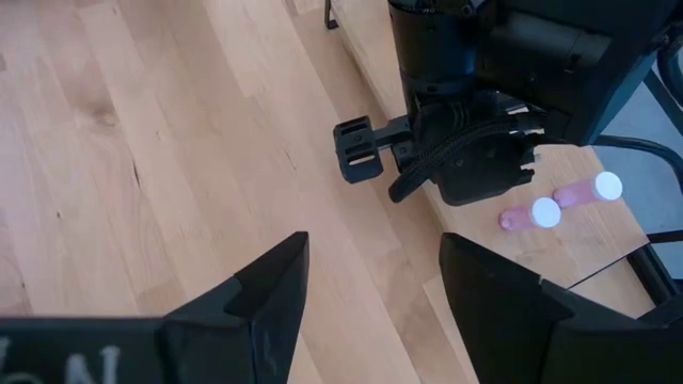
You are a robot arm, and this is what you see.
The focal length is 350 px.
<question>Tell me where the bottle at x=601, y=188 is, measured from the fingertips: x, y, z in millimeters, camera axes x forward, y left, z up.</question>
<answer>202, -227, 17</answer>
